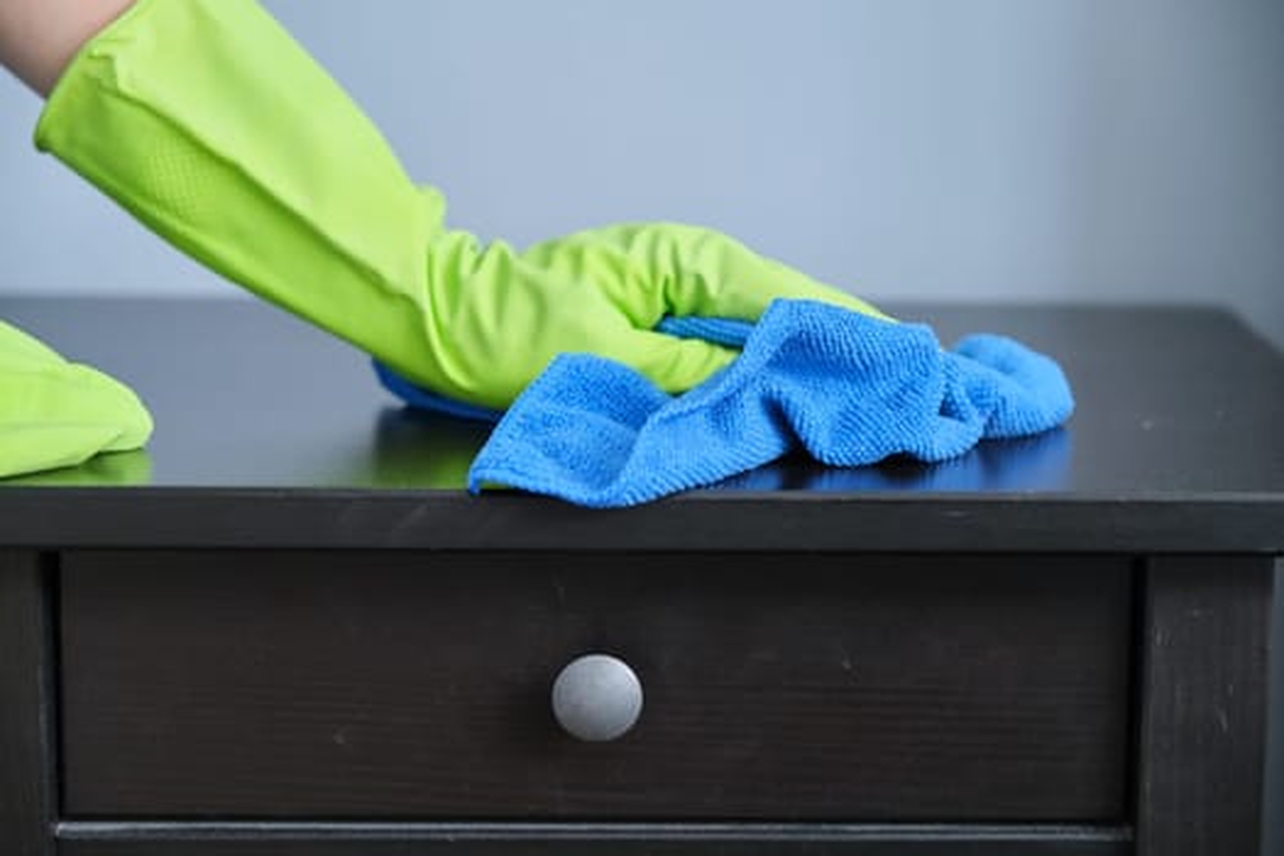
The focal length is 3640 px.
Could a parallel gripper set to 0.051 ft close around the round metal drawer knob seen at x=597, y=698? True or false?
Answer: false
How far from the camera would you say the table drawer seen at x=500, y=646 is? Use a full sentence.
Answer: Measured from the camera, the table drawer seen at x=500, y=646 is 4 ft away.
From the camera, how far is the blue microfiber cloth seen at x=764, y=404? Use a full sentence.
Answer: The camera sees the blue microfiber cloth seen at x=764, y=404 at a depth of 4 ft.
